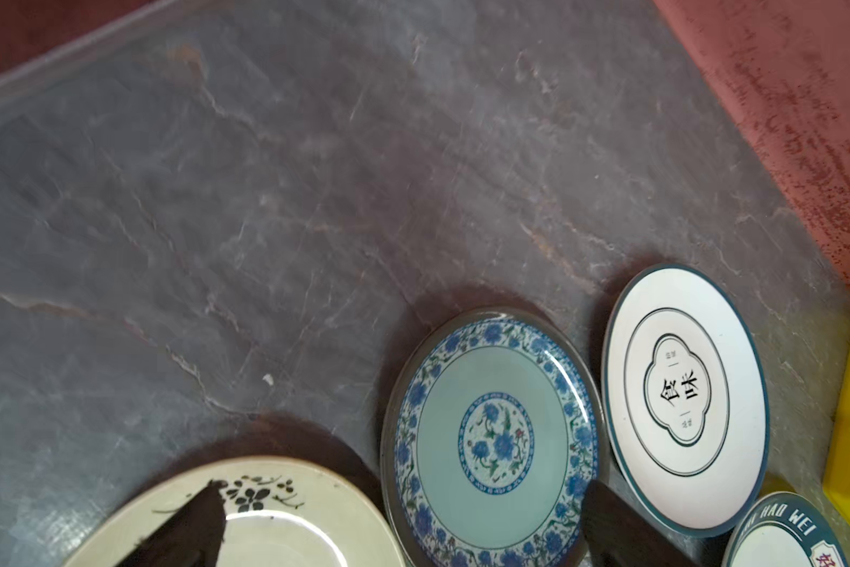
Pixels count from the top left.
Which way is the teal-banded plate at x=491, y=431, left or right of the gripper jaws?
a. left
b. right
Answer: b
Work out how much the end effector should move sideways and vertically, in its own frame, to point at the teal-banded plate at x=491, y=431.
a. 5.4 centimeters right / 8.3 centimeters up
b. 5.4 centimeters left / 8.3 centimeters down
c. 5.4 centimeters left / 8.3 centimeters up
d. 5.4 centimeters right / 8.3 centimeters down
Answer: d
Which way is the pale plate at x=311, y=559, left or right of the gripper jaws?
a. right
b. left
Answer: b
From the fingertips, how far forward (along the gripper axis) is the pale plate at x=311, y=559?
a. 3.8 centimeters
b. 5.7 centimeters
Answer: a
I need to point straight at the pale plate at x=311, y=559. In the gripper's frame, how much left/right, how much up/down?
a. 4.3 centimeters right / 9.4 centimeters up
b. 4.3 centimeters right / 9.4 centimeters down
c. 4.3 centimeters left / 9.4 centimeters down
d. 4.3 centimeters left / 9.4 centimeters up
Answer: c
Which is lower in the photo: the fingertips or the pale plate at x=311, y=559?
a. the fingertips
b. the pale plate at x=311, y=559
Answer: b
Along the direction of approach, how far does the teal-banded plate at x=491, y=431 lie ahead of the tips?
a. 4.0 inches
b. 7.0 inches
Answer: a
